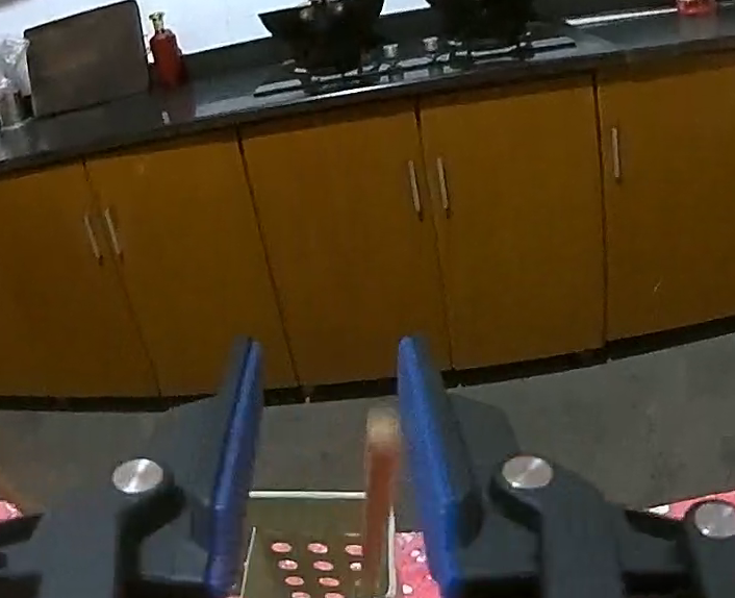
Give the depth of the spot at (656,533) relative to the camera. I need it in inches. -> Around 3.1in.
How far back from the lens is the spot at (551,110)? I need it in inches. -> About 48.6in.
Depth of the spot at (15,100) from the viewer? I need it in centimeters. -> Depth: 174.3cm.
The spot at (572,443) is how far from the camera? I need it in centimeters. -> About 132.1cm.
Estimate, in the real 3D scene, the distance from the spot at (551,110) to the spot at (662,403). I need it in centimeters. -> Roughly 70.7cm in a straight line.
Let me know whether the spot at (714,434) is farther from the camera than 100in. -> No
